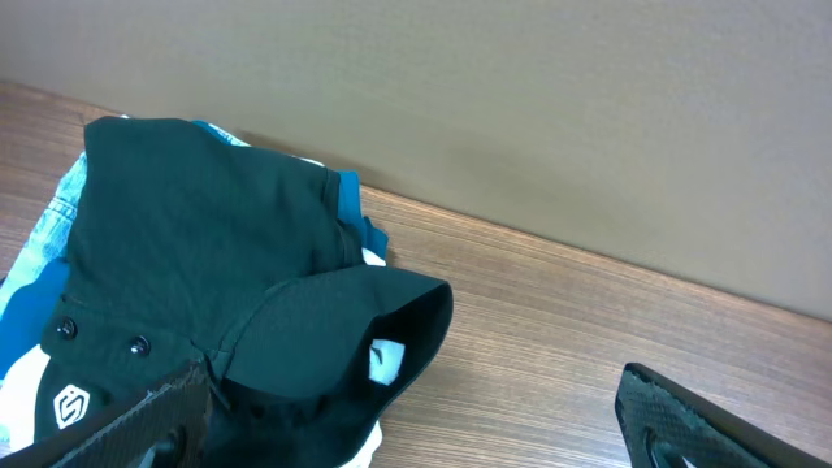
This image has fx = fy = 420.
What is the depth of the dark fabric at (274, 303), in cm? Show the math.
True size: about 21.6 cm
Endpoints: (71, 274), (446, 329)
Apparent size = sqrt((446 - 71)^2 + (329 - 274)^2) = 379 px
Distance = focal length * true size / apparent size = 420 * 21.6 / 379 = 23.9 cm
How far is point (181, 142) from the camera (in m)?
0.245
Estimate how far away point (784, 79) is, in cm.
29.5
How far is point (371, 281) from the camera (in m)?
0.234
